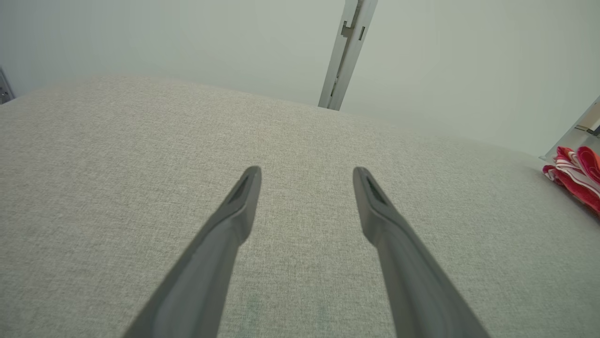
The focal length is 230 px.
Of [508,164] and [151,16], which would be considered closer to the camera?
[508,164]

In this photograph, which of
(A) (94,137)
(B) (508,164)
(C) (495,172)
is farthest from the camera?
(B) (508,164)

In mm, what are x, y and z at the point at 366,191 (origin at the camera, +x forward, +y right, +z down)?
(88, 25, 11)

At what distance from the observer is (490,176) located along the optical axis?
13.92 inches

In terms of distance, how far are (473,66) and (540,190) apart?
50.2cm

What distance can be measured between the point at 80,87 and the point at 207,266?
0.427 metres

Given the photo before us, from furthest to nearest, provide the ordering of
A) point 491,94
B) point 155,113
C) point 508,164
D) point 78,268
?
1. point 491,94
2. point 508,164
3. point 155,113
4. point 78,268

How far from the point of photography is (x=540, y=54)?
68.1 cm

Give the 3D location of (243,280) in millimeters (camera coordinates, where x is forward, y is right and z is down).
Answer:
(162, -41, 86)

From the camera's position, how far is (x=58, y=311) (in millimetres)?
125

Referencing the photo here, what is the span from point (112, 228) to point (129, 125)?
0.482ft

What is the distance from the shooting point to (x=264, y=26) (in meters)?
0.605

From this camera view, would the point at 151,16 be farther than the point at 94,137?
Yes

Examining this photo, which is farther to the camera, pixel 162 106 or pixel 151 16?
pixel 151 16

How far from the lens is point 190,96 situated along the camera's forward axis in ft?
1.188

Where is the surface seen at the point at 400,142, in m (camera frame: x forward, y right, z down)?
(0.381, 0.168, -0.033)

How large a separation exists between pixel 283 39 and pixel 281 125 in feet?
1.333

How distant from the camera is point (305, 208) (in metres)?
0.222

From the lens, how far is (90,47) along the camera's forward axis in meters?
0.606

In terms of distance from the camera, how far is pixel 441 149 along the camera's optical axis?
0.394 meters

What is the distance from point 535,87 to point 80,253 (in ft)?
3.861

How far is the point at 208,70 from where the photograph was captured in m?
0.664

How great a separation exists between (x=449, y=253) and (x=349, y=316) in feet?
0.407
